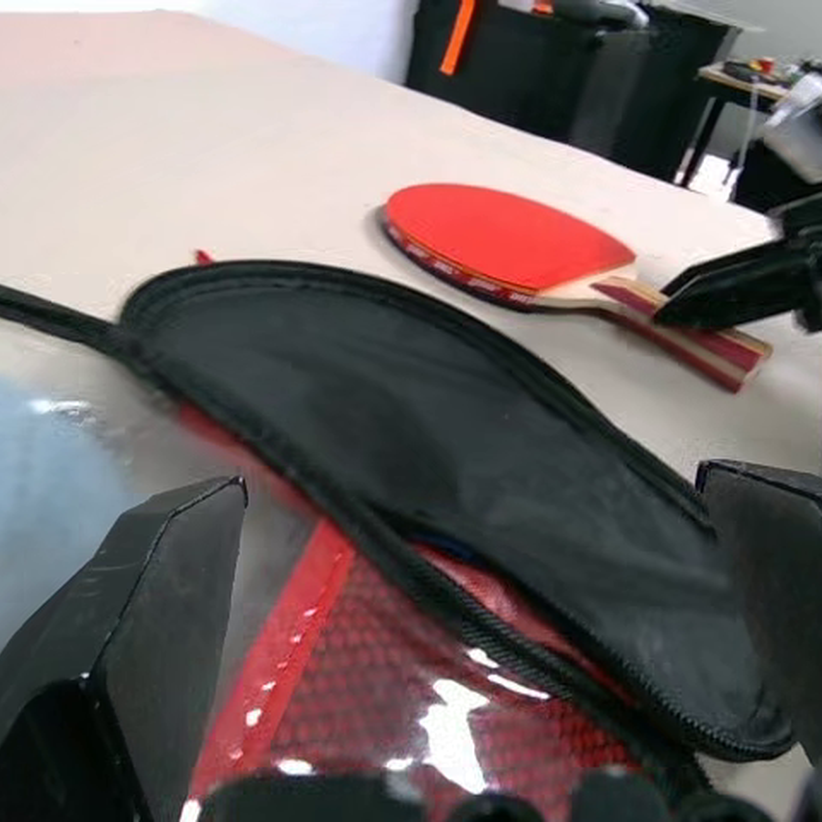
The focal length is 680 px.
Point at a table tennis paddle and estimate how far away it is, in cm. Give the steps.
Pixel: (516, 252)
Endpoints: (386, 204), (769, 346)
Size in pixels = sqrt((769 - 386)^2 + (346 - 204)^2) = 408 px
True size: about 23.0 cm
Depth = focal length * true size / size in pixels = 680 * 23.0 / 408 = 38.3 cm
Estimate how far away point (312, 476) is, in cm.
18.3
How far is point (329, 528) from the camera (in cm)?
17.8
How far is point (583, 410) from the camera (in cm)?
28.0
